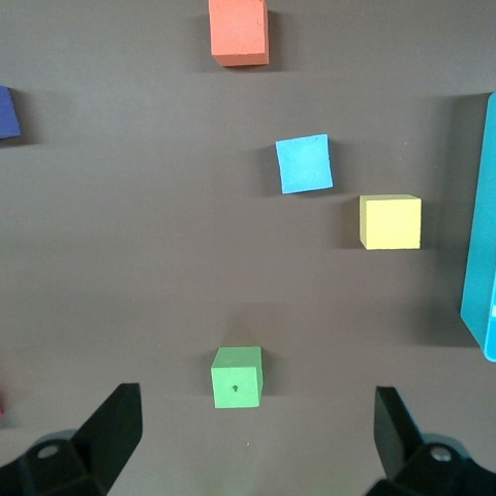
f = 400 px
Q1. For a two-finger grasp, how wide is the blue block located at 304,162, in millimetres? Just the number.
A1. 57

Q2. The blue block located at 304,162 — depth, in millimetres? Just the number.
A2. 460

